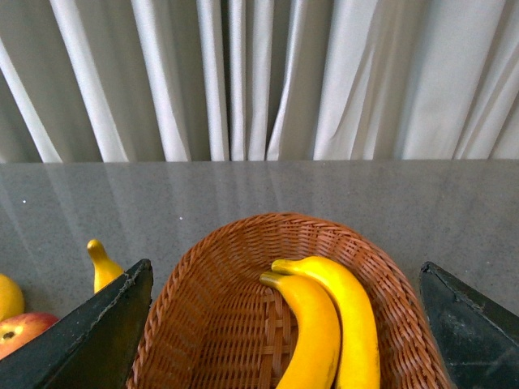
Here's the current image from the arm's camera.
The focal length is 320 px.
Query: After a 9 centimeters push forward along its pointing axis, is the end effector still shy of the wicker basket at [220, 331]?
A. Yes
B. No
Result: A.
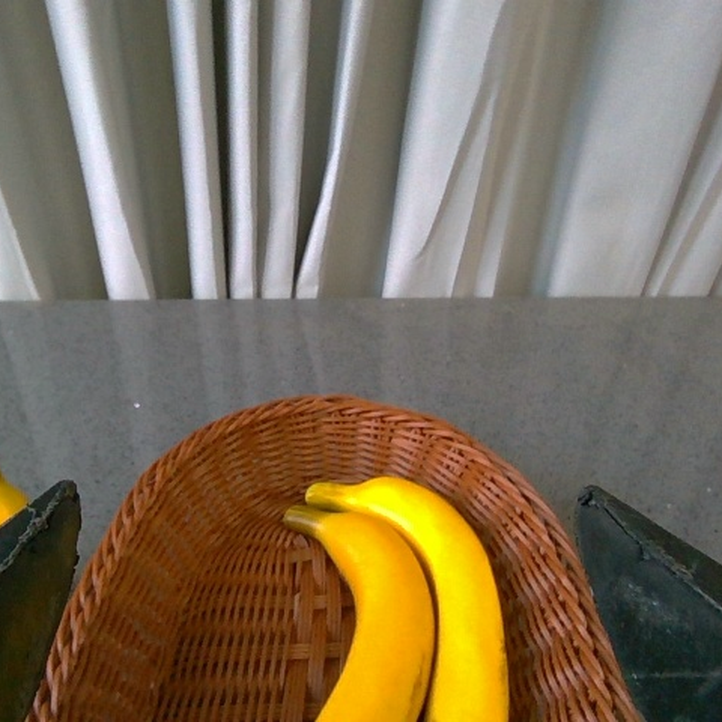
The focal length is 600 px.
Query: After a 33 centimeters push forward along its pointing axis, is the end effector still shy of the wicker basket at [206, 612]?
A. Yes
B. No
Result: B.
